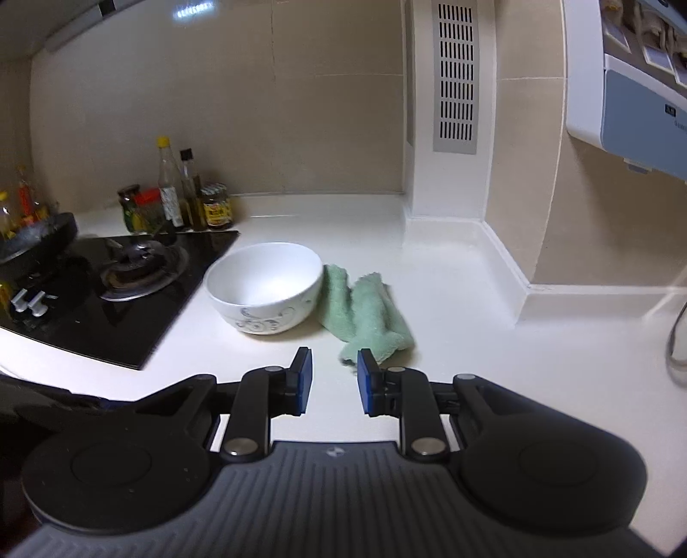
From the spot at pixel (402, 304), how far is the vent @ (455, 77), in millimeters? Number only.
391
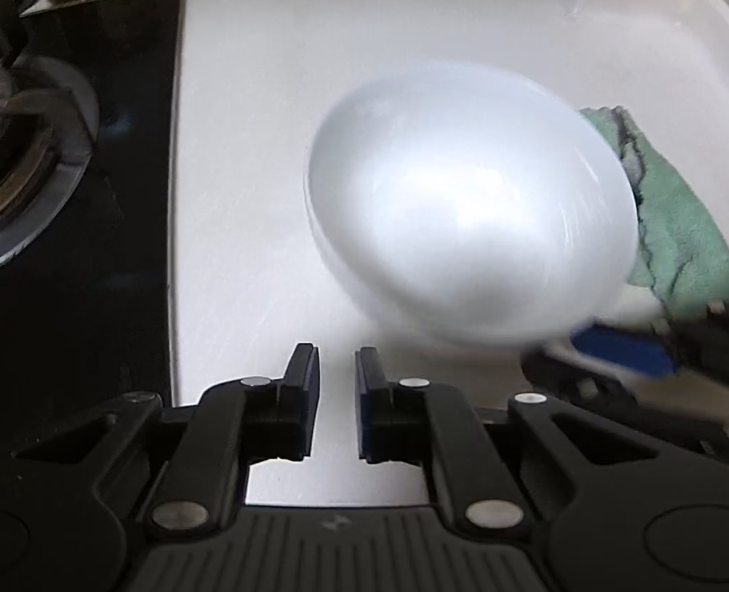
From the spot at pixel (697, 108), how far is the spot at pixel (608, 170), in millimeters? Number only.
242
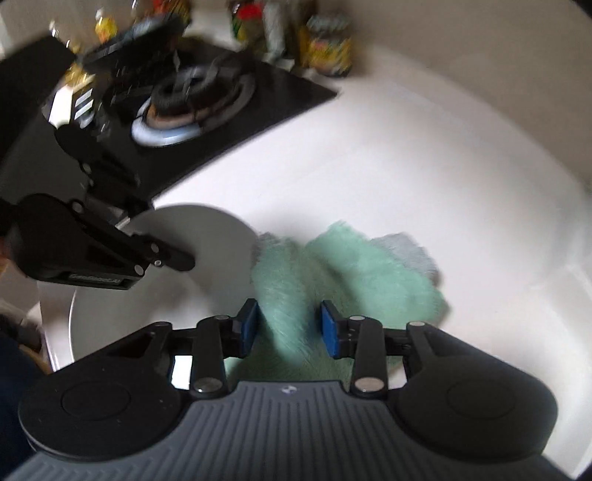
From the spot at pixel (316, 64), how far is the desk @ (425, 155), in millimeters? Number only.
233
